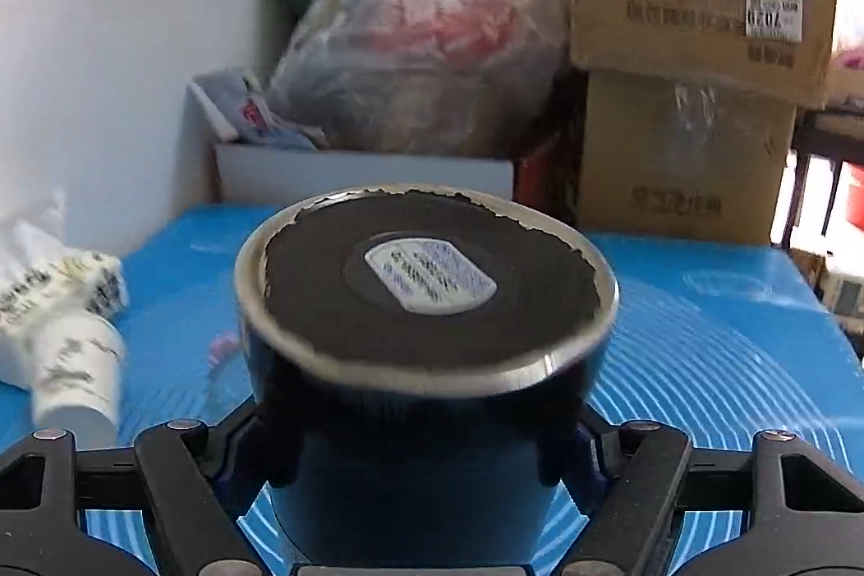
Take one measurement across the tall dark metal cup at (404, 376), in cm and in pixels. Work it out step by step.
Real size ≈ 5.7 cm
Edges: (251, 376), (593, 376)
Size in the image = 593 - 251 = 342 px
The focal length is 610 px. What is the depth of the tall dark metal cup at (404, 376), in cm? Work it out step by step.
Distance = focal length * real size / size in the image = 610 * 5.7 / 342 = 10.2 cm
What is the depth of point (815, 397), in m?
0.368
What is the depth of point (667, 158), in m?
0.644
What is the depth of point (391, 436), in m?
0.089
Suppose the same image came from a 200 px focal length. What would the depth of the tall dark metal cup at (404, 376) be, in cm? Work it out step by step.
Distance = focal length * real size / size in the image = 200 * 5.7 / 342 = 3.3 cm
